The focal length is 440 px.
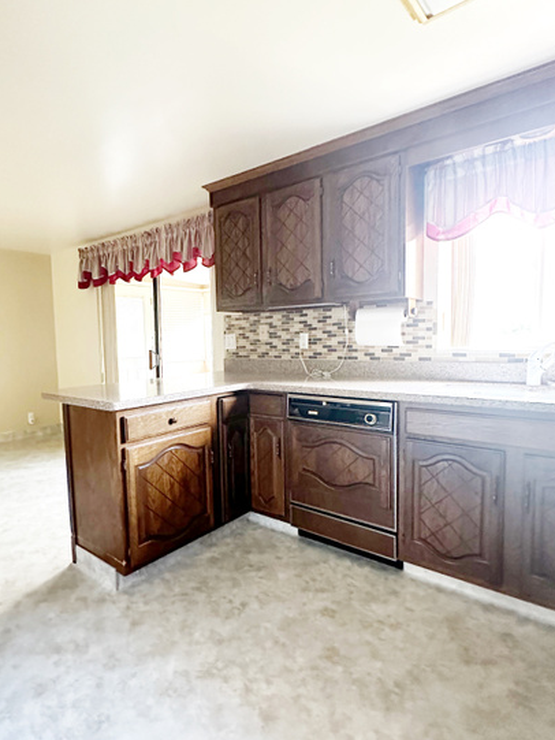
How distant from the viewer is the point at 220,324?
3.68 meters

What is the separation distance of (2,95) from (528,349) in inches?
113

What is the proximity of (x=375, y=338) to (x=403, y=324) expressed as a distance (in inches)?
8.2

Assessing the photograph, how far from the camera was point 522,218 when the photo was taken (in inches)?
88.8

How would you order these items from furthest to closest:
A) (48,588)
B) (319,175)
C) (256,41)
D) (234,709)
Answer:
(319,175) > (48,588) > (256,41) > (234,709)

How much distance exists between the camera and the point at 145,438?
2.06 metres

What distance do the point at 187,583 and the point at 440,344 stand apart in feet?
6.31

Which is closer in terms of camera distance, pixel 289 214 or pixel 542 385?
pixel 542 385

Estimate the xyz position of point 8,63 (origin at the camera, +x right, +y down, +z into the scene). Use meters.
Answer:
(-1.11, -1.26, 1.72)

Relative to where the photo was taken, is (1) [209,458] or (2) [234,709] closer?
(2) [234,709]

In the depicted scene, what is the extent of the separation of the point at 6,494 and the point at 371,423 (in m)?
2.87

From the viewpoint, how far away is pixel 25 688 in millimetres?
1445

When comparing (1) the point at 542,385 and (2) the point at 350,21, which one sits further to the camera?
(1) the point at 542,385

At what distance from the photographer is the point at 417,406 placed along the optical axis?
2.13 meters

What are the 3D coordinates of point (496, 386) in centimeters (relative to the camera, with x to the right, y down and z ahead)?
(109, 8, 232)

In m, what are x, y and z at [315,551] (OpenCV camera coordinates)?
(0.20, 1.02, 2.49)

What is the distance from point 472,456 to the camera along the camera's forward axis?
6.57 feet

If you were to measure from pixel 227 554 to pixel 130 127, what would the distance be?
94.2 inches

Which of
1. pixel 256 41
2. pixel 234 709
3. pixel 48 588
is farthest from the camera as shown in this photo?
pixel 48 588

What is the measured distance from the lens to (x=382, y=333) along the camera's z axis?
2.68 metres

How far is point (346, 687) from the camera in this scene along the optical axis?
59.9 inches

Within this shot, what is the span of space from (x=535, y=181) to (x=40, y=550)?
3235mm

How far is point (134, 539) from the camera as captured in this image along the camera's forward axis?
203cm
